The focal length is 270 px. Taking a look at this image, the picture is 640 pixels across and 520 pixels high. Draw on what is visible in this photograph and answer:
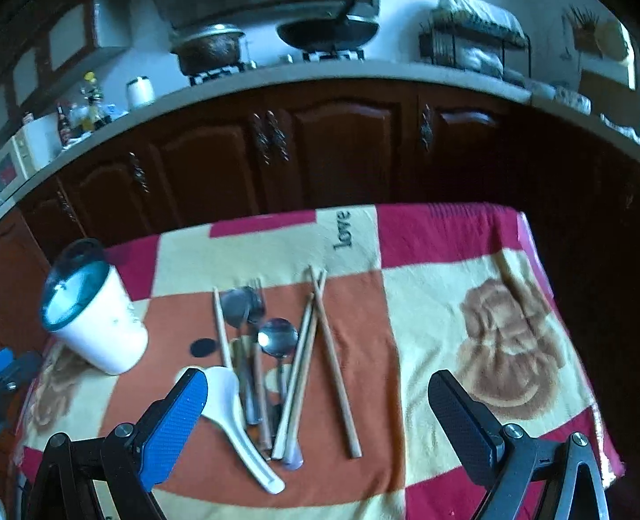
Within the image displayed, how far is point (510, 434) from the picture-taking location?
2.18 inches

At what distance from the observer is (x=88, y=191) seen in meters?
0.678

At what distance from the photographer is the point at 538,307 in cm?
27.3

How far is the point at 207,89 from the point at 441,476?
82.2 centimetres

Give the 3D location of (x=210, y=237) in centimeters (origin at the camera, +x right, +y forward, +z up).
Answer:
(-16.2, 38.5, 3.7)

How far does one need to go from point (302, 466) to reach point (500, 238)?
15.34 inches

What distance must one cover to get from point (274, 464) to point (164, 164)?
31.39 inches

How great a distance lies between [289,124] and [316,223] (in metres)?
0.417

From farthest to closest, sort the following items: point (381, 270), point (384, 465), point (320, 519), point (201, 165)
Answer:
point (201, 165), point (381, 270), point (384, 465), point (320, 519)

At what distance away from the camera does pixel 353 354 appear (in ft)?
0.872

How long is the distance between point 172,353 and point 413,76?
76.5 cm

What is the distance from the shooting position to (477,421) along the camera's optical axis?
65 mm

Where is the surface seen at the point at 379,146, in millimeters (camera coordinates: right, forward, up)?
(163, 697, 315)

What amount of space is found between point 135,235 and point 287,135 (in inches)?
24.86

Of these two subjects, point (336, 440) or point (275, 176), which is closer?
point (336, 440)

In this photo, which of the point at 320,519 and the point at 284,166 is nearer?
the point at 320,519

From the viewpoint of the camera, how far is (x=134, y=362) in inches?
10.66

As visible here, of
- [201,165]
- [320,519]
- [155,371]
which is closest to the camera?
[320,519]

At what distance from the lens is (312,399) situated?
231 millimetres

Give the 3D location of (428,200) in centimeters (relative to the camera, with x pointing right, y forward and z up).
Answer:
(33.8, 79.6, 19.3)

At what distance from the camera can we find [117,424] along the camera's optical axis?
20.4 cm

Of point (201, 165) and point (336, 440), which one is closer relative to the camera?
point (336, 440)

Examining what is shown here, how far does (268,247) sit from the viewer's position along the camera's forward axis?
1.230 feet
